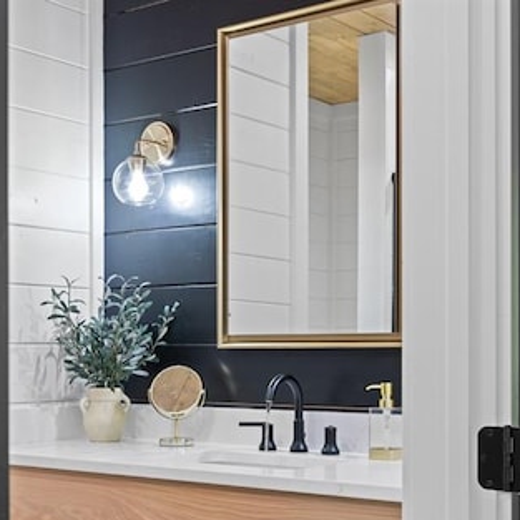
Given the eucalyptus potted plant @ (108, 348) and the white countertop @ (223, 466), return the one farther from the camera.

The eucalyptus potted plant is farther.

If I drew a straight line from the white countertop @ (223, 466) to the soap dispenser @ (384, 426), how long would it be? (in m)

I get 0.44m.

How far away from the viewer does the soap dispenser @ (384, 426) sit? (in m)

About 3.96m from the camera.

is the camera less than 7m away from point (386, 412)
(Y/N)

Y

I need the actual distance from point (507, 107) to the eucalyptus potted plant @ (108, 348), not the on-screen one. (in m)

It's about 1.82m.

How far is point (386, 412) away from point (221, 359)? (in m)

The distance is about 0.59m.

